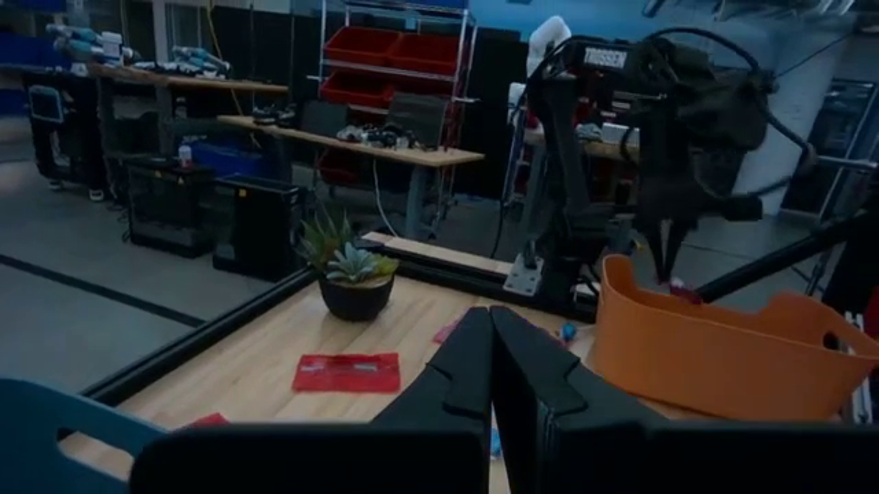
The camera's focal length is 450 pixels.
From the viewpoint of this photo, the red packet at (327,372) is 480mm away.
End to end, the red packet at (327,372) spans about 109mm.
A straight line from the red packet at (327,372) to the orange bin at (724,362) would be 423mm long.
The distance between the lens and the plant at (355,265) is 554mm.
